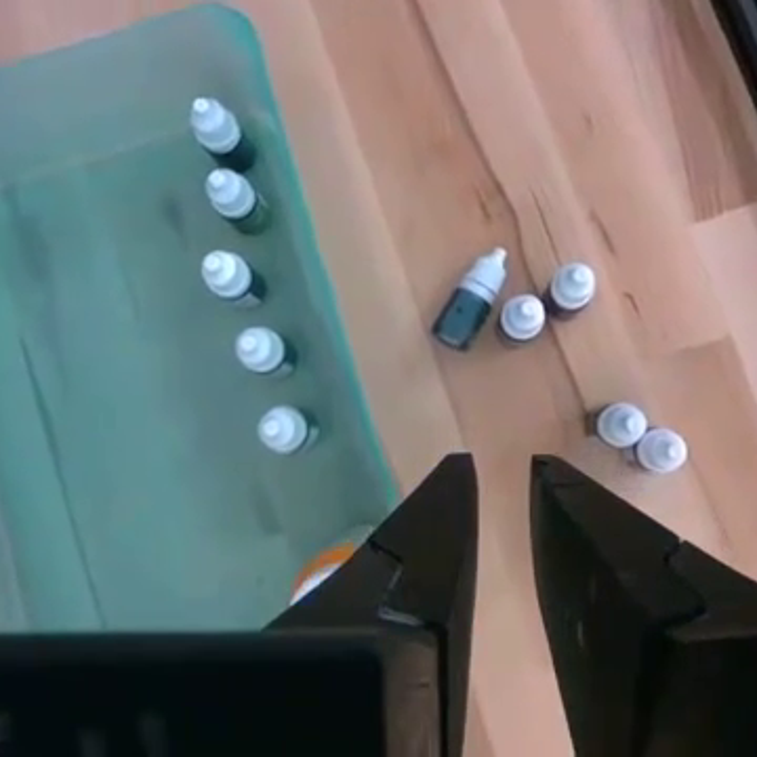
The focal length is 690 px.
(1) Relative to where the hand is now, is the small white-capped bottle at (232, 196) left or right?
1: left 2: right
Solution: 1
(2) Determine how far the end effector tips are from the cap at (217, 133).
1: 237 millimetres 2: 1007 millimetres 3: 115 millimetres 4: 489 millimetres
Solution: 1
(3) How far should I advance the hand so its fingertips are level with the small white-capped bottle at (232, 196)?
1: 414 millimetres 2: 42 millimetres 3: 89 millimetres 4: 192 millimetres
Solution: 4
